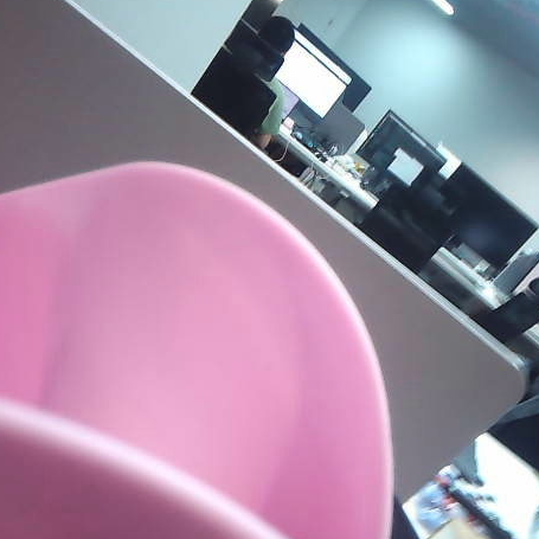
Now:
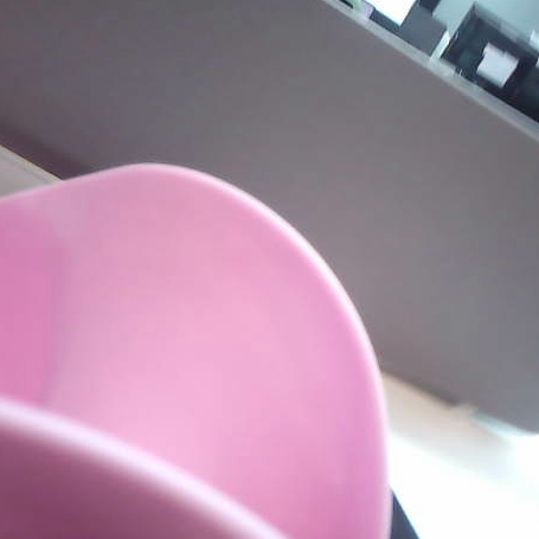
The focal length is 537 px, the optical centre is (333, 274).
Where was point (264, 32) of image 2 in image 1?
[134, 129]
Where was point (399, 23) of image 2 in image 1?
[322, 115]
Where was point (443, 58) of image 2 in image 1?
[358, 153]
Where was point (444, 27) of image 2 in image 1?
[363, 125]
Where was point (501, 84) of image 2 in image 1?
[408, 183]
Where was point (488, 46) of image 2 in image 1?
[399, 150]
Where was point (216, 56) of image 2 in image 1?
[84, 141]
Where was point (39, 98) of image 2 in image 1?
out of view
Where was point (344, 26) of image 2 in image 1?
[208, 138]
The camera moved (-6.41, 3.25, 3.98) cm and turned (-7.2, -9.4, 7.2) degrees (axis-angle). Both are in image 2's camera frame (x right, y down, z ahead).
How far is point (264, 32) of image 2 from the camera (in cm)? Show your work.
Match in image 1: (134, 129)
Lens distortion: small
Corrected for the turn = (134, 129) rotated by (7.2, 9.4, -7.2) degrees = (203, 84)
Parallax in x = 203 − 264 = -61 px
Pixels from centre = 203 − 333 = -130 px
Depth = (focal length × move right − pixels from centre × move ahead) / parallax = (537 × (-6.41) − (-130) × 3.98) / (-61) = (-3442.17 − (-517.4)) / (-61) = -2924.77 / (-61) = 47.9 cm
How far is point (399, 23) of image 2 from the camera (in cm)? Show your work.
Match in image 1: (322, 115)
Lens distortion: small
Corrected for the turn = (322, 115) rotated by (7.2, 9.4, -7.2) degrees = (387, 34)
Parallax in x = 387 − 399 = -12 px
Pixels from centre = 387 − 333 = 54 px
Depth = (focal length × move right − pixels from centre × move ahead) / parallax = (537 × (-6.41) − 54 × 3.98) / (-12) = (-3442.17 − 214.92) / (-12) = -3657.09 / (-12) = 304.8 cm
